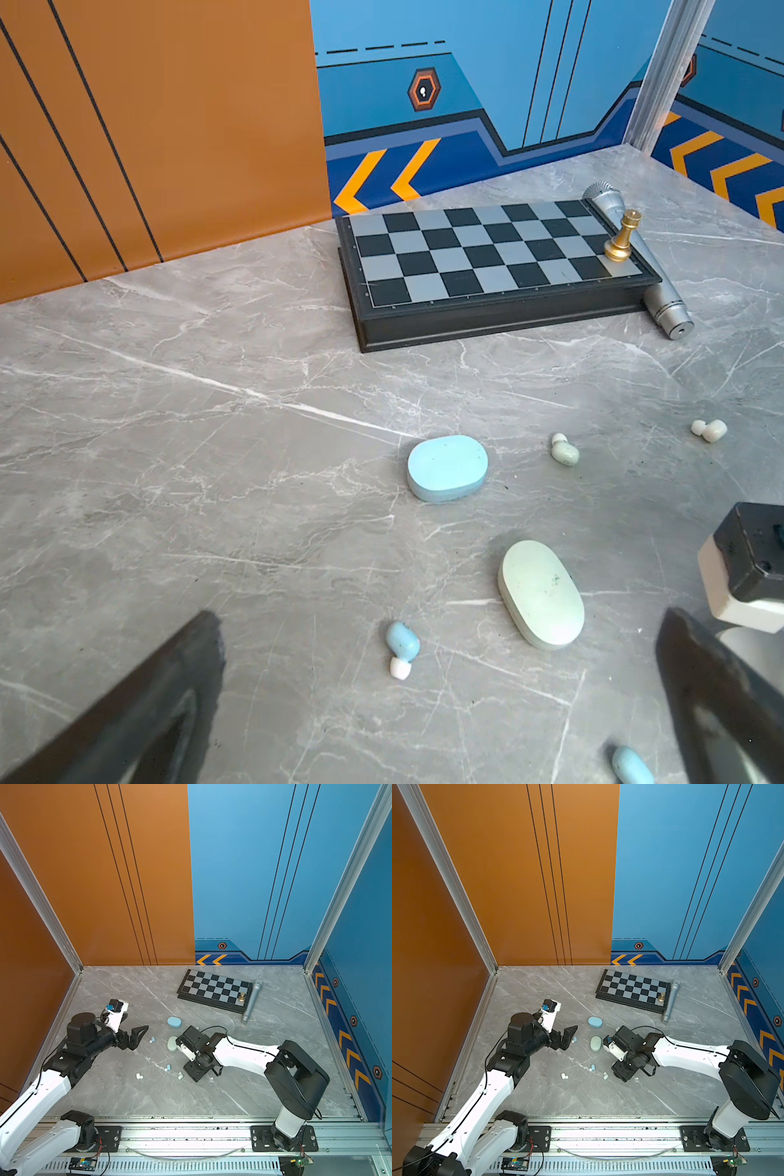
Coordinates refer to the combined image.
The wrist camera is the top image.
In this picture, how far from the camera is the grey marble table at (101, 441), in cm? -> approx. 33.1 cm
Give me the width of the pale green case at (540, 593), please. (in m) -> approx. 0.043 m
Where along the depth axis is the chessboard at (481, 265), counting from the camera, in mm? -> approx. 448 mm
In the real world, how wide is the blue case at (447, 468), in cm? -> approx. 5.9 cm
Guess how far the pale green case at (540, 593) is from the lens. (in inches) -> approx. 10.5 in
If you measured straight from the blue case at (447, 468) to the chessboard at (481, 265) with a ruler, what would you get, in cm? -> approx. 21.8 cm
